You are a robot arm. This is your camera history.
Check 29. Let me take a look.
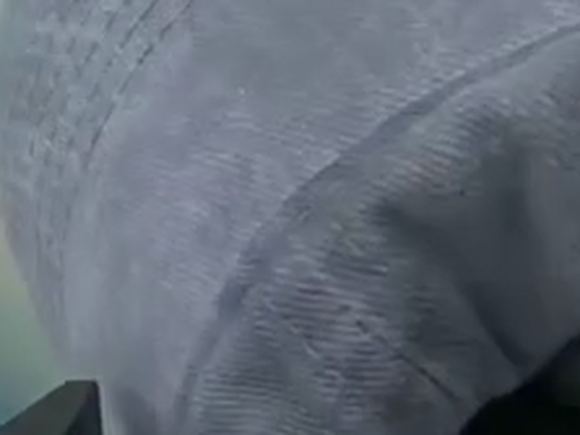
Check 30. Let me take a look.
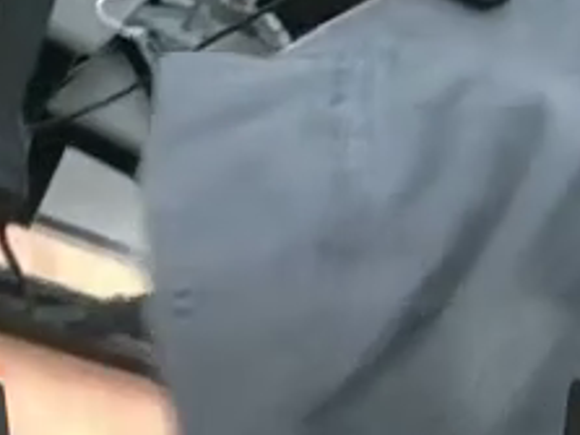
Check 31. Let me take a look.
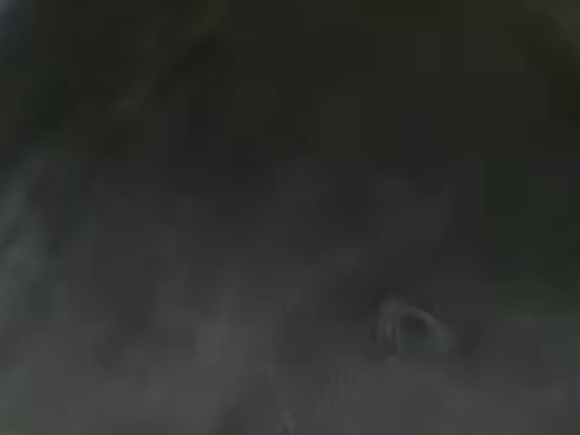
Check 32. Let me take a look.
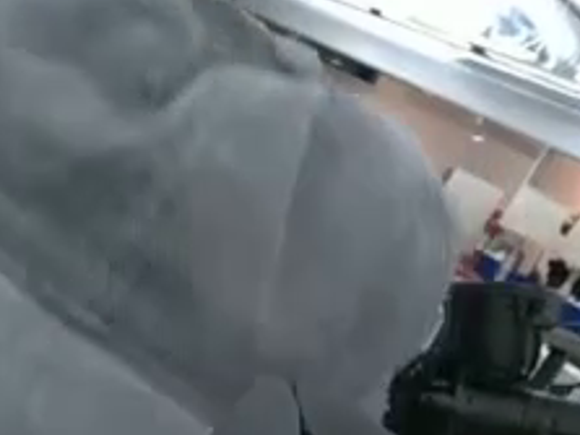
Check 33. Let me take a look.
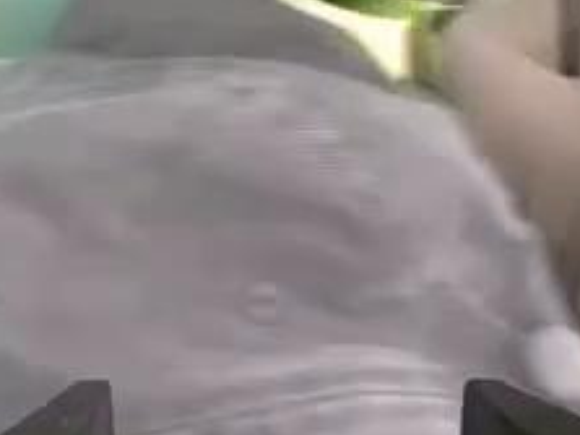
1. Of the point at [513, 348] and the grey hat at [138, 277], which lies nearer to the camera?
The grey hat at [138, 277]
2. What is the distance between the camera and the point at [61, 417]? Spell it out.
Nine centimetres
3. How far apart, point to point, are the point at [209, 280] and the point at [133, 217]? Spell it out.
Two centimetres
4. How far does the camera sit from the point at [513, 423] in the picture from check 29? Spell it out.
Nine centimetres
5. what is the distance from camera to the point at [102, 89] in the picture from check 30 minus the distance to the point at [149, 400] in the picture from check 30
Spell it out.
Thirty-eight centimetres
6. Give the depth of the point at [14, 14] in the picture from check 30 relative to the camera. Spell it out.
Sixty-three centimetres
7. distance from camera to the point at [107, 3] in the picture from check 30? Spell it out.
One hundred fifteen centimetres
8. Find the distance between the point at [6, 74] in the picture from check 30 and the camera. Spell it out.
Sixty-three centimetres
